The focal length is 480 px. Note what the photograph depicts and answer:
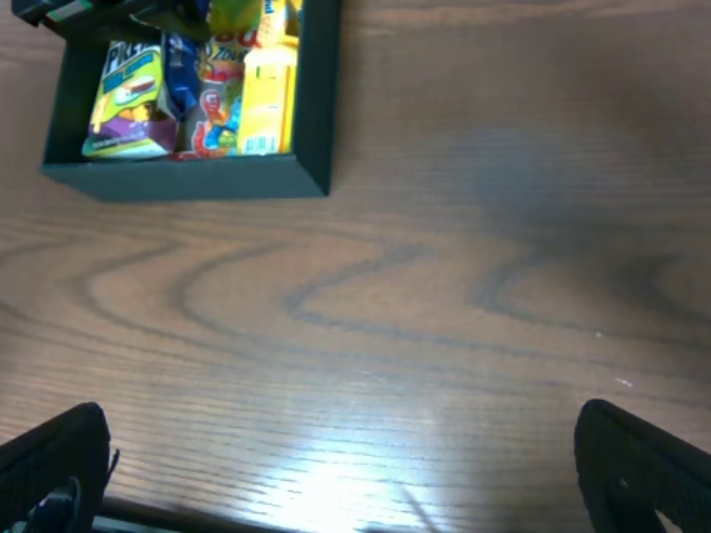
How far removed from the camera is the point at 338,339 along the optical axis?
34.8 centimetres

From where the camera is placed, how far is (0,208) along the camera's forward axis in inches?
17.14

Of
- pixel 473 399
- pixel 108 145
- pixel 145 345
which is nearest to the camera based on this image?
pixel 473 399

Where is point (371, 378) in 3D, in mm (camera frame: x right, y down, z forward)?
(11, 78, 338)

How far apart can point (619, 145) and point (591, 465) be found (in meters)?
0.31

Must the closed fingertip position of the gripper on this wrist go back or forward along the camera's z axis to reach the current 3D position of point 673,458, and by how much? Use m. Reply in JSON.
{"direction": "back", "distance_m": 0.024}

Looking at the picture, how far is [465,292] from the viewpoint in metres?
0.34

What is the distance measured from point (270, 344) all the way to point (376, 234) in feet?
0.37

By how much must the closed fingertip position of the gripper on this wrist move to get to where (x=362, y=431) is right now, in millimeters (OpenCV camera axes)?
(9, 80, 237)

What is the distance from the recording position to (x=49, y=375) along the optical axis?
0.39 metres

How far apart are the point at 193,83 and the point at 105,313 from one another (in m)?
0.20

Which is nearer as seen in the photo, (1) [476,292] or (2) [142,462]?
(1) [476,292]

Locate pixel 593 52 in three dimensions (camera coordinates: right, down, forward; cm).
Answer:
(17.3, -15.6, 35.4)

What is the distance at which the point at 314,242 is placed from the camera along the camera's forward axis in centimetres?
36.6

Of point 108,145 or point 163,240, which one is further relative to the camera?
point 163,240

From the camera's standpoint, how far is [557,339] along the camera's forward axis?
32.0 centimetres

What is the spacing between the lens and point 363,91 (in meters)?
0.38

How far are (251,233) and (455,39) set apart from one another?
22.1cm

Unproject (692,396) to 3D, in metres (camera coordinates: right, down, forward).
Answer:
(0.205, 0.079, 0.299)

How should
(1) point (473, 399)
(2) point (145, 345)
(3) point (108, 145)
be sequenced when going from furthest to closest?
(2) point (145, 345) → (3) point (108, 145) → (1) point (473, 399)

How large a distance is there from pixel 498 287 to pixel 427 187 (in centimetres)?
8.9

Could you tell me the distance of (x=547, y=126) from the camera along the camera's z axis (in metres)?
0.35

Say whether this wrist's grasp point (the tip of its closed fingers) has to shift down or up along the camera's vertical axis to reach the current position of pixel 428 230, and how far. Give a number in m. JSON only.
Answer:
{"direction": "up", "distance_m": 0.061}

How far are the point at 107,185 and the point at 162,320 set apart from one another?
0.12 meters

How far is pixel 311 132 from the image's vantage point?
1.102 ft

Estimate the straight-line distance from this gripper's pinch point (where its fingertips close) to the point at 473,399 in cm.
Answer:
24.8

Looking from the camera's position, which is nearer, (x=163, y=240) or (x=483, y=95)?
(x=483, y=95)
